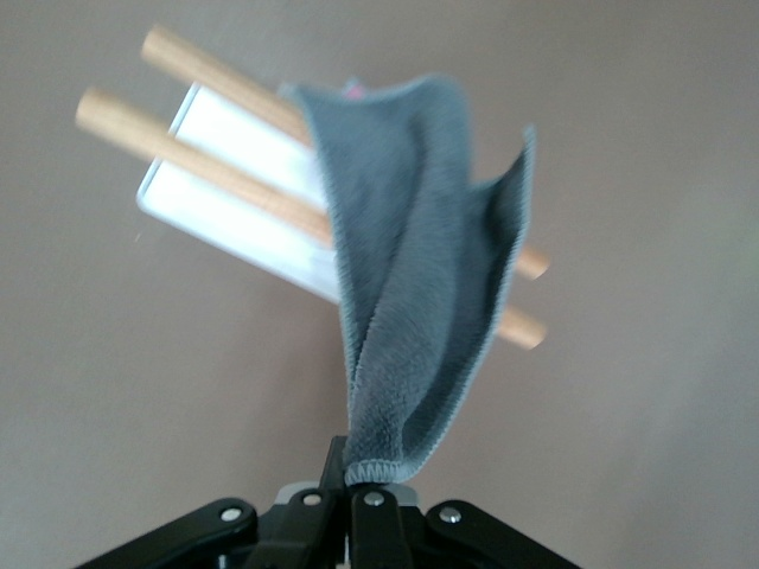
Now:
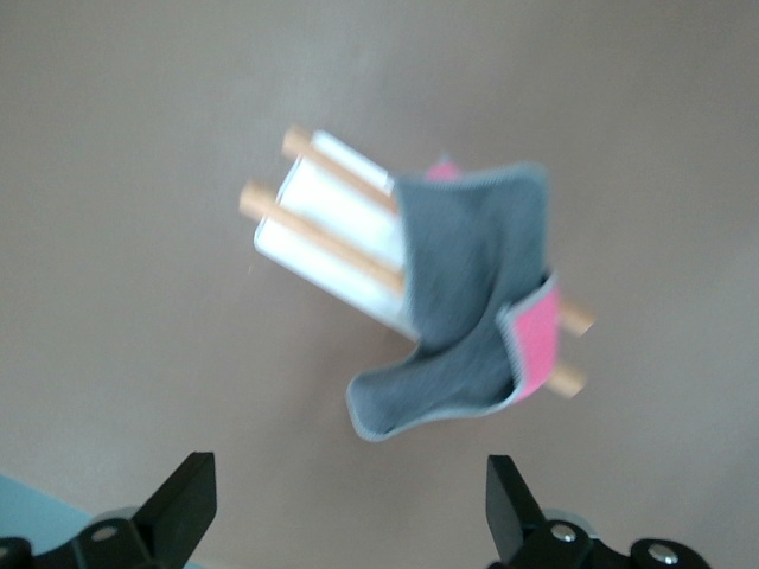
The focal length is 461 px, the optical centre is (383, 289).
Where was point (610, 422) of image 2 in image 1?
[573, 380]
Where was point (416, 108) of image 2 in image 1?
[326, 28]
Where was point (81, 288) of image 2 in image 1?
out of view
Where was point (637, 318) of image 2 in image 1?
[593, 262]
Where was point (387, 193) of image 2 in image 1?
[289, 114]
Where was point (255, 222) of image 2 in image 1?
[137, 176]
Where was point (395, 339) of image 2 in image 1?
[326, 308]
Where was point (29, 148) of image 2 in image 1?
out of view
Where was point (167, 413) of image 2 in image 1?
[47, 425]
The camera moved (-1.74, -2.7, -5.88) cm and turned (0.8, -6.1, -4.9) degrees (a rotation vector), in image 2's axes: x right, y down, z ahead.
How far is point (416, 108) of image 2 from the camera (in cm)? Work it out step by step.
Match in image 1: (326, 28)
Lens distortion: small
Without the rotation = (326, 28) rotated by (-0.8, 6.1, 4.9) degrees = (397, 36)
Disparity in y = 36 - 108 = -72 px
Pixels from centre = 36 - 289 = -253 px
Depth = (focal length × move down - pixels from centre × move ahead) / disparity = (461 × (-2.7) - (-253) × (-5.88)) / (-72) = (-1244.7 - 1487.64) / (-72) = -2732.34 / (-72) = 37.9 cm
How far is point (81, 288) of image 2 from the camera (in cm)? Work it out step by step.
Match in image 1: out of view, so can't triangulate
Depth ≈ 36.8 cm
